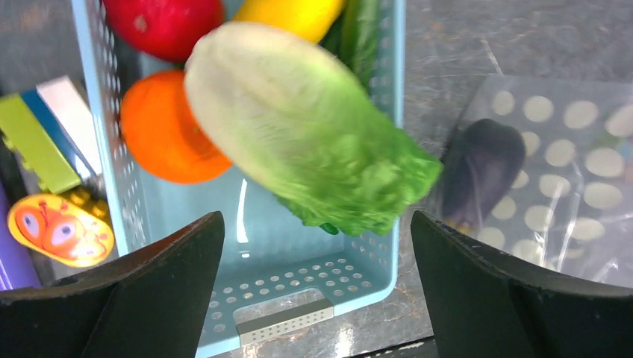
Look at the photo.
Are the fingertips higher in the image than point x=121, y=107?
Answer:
No.
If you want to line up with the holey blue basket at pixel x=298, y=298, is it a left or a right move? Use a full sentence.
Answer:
Relative to the end effector, the holey blue basket at pixel x=298, y=298 falls on the left.
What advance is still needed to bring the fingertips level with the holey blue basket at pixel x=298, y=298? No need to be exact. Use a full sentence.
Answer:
In the pointing direction, the distance still to close between the jaws and the holey blue basket at pixel x=298, y=298 is 2cm.
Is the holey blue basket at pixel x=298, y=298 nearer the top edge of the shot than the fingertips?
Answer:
No.
